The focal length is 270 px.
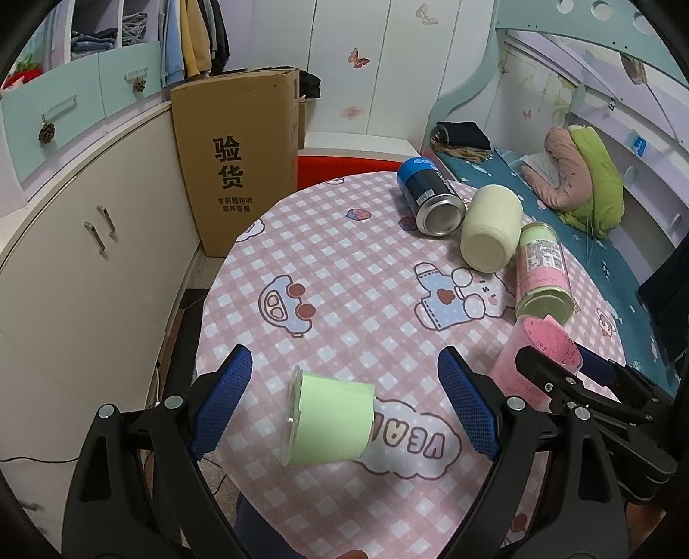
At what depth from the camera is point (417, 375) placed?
19.9cm

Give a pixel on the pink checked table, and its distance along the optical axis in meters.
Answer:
[345, 267], 0.272 meters

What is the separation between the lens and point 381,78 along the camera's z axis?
47.30 inches

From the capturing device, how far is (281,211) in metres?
0.33

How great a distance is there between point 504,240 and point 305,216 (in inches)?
9.28

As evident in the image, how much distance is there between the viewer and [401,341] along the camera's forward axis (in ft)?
0.72

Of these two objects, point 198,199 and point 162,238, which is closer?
point 162,238

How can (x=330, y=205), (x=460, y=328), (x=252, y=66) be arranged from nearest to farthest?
(x=460, y=328), (x=330, y=205), (x=252, y=66)

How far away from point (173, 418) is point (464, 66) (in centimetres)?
185.0

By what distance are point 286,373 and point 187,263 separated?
1082 millimetres

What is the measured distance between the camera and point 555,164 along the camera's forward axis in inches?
42.04

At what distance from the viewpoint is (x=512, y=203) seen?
0.27 m

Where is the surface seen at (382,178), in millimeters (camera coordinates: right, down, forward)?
(63, -162, 413)

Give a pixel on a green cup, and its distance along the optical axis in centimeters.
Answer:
(327, 419), 12.0 centimeters

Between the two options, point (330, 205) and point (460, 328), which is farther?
point (330, 205)

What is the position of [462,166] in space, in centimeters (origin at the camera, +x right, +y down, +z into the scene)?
(62.6, -58.6, 122.4)

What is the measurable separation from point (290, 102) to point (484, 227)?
0.83 metres

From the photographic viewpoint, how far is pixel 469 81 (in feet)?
3.78

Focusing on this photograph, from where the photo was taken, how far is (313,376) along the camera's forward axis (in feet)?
0.45

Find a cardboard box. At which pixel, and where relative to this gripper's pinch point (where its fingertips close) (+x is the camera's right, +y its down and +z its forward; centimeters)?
[237,164], offset (-39.8, -45.4, 73.4)
